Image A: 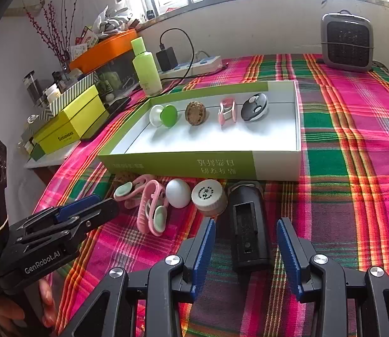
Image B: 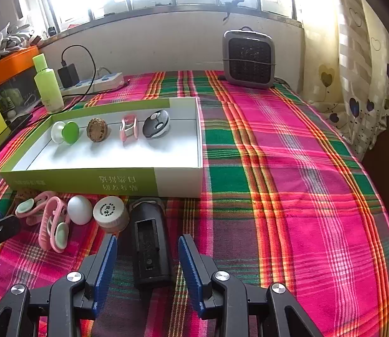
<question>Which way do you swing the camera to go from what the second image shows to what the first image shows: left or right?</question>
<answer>Left</answer>
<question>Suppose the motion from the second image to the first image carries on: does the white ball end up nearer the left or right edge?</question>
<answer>Right</answer>
